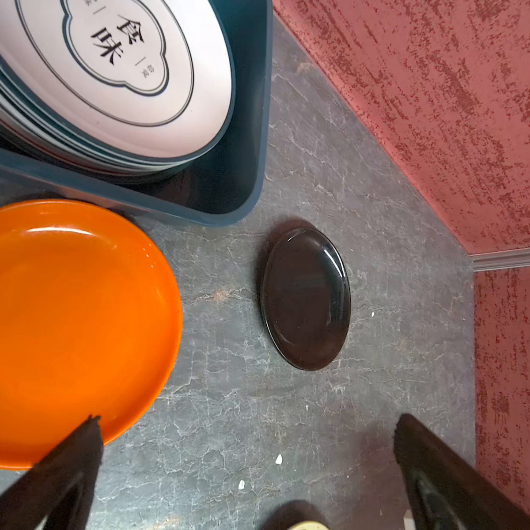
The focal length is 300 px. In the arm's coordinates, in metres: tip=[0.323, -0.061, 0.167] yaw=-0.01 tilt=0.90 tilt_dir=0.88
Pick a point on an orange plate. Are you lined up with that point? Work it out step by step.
Orange plate: pixel (35, 335)
Spot straight below the gripper: (111, 376)
Error right in the image ≈ -0.046 m
Error up in the image ≈ 0.028 m
Image right, in the arm's axes = (cos(yaw), sin(yaw)) = (cos(-0.01), sin(-0.01)) = (1.000, -0.010)
Image up, in the arm's axes = (-sin(yaw), cos(yaw)) = (0.010, 1.000)
Move = error right × image right + error up × image up = -0.046 × (1.000, -0.010) + 0.028 × (0.010, 1.000) = (-0.046, 0.028) m
Goal = tip + move = (0.323, -0.061) + (-0.046, 0.028) = (0.277, -0.033) m
Distance to move = √((-0.046)² + 0.028²) = 0.054 m
Lined up (within 0.02 m)? 0.054 ≥ 0.02, so no
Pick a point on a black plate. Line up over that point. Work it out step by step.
Black plate: pixel (306, 297)
Spot straight below the gripper: (111, 376)
Error right in the image ≈ 0.207 m
Error up in the image ≈ 0.063 m
Image right, in the arm's axes = (cos(yaw), sin(yaw)) = (cos(-0.01), sin(-0.01)) = (1.000, -0.010)
Image up, in the arm's axes = (-sin(yaw), cos(yaw)) = (0.010, 1.000)
Move = error right × image right + error up × image up = 0.207 × (1.000, -0.010) + 0.063 × (0.010, 1.000) = (0.208, 0.061) m
Goal = tip + move = (0.323, -0.061) + (0.208, 0.061) = (0.531, 0.000) m
Distance to move = √(0.208² + 0.061²) = 0.217 m
Lined up already (within 0.02 m)? 0.217 ≥ 0.02, so no
